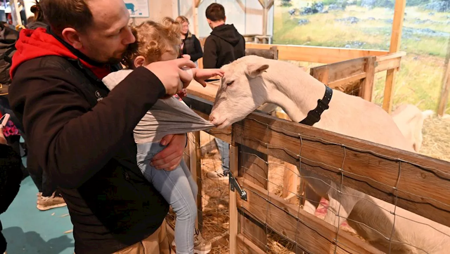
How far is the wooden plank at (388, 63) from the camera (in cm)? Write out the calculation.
Endpoints: (376, 65), (400, 64)
Real size ≈ 35.8 cm
Size in pixels = √((400 − 376)² + (65 − 64)²) = 24 px
Focal length ≈ 310 px
Depth = focal length × real size / size in pixels = 310 × 35.8 / 24 = 462.4 cm
